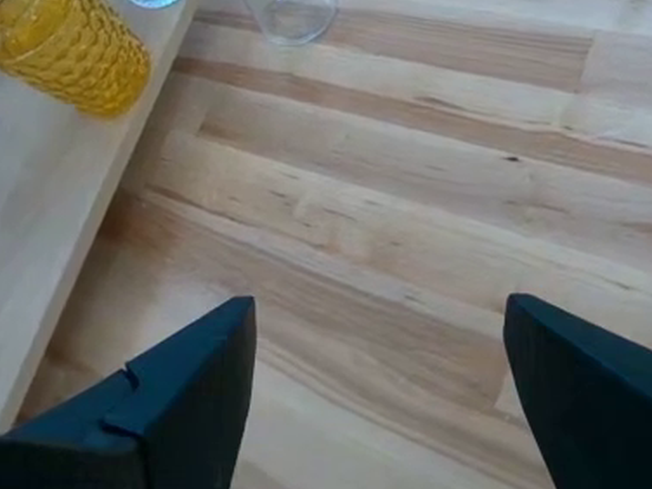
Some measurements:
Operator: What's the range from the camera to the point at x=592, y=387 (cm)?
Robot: 8 centimetres or so.
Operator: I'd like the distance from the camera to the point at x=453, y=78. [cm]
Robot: It's about 34 centimetres away.
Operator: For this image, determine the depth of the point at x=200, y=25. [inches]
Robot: Close to 17 inches.
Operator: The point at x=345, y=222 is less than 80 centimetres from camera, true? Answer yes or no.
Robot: Yes.
